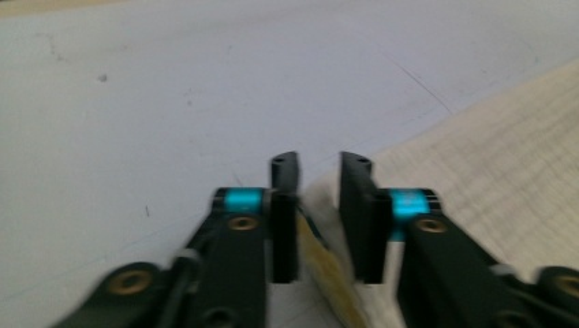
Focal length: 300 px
From the viewpoint of this photo, the spot at (254, 130) is 16.5 centimeters away.
The z-distance from the camera to the spot at (352, 88) is 19.5 centimeters.
Weighing the spot at (96, 211) against the spot at (38, 138) for camera distance, the nearer is the spot at (96, 211).
